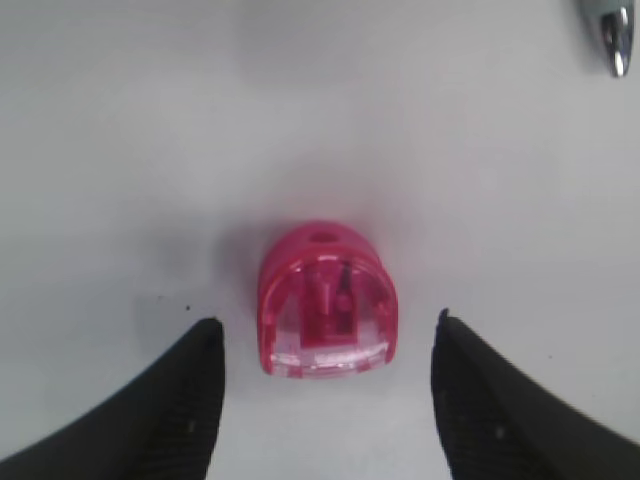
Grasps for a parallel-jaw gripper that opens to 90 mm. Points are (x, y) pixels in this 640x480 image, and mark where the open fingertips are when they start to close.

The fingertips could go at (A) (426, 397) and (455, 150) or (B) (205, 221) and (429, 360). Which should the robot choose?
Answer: B

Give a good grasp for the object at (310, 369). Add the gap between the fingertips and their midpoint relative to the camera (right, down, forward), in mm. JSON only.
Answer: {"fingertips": [[210, 315], [427, 264]], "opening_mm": 60, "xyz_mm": [-1, 18, 133]}

